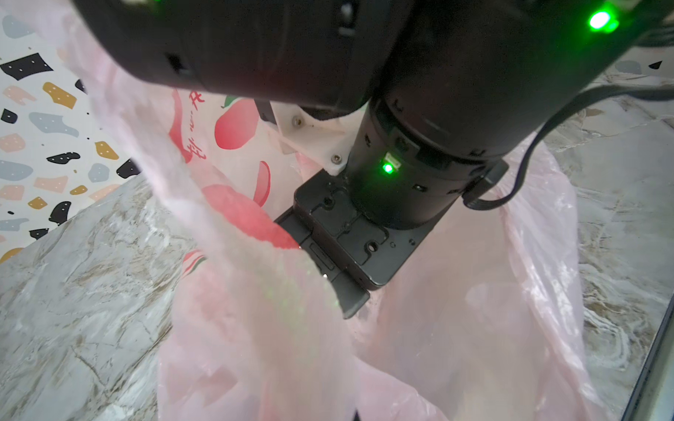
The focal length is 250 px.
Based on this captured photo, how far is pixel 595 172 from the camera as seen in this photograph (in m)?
0.300

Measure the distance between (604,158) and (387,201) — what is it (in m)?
0.353

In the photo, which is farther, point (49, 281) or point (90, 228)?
point (90, 228)

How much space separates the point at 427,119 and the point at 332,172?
0.067 metres

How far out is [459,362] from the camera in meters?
0.207

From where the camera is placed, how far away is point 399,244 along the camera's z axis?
0.425 ft

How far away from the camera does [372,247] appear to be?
0.416ft

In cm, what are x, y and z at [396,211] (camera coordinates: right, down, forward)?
(2.7, 0.1, 11.7)

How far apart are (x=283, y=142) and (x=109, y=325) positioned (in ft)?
1.084

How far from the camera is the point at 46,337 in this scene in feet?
0.983

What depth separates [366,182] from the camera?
0.116 metres

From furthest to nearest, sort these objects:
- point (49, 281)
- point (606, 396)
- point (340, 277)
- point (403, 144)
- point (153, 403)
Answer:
point (49, 281) > point (153, 403) > point (606, 396) > point (340, 277) > point (403, 144)

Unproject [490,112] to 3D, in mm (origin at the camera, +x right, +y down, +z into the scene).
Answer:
(40, -24, 69)

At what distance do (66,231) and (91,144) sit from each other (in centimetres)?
16.0

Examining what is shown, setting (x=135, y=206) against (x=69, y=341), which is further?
(x=135, y=206)

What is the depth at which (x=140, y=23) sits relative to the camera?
47 mm

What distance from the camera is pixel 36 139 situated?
413 mm

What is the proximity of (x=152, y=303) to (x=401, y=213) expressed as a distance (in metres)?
0.341

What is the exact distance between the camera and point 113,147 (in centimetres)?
48.8

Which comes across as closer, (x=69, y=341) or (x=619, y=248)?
(x=619, y=248)

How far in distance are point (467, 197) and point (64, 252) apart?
596 millimetres

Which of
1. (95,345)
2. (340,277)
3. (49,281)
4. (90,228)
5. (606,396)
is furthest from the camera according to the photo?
(90,228)

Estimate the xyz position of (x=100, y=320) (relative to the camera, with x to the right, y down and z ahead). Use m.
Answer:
(-0.307, 0.132, 0.301)
